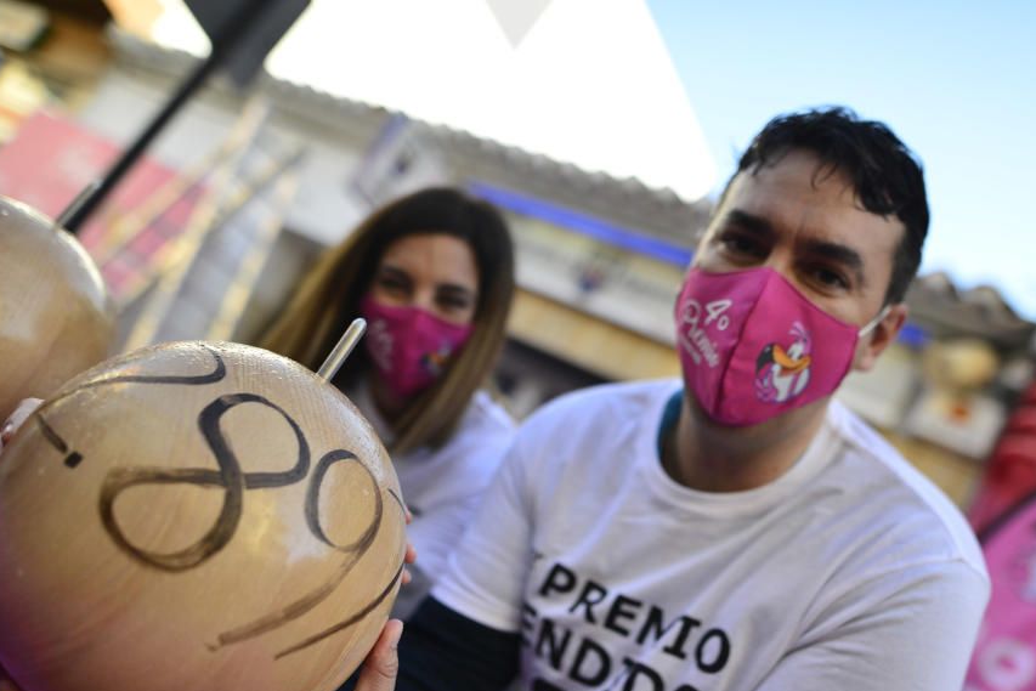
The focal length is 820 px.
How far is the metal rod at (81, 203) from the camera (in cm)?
54.5
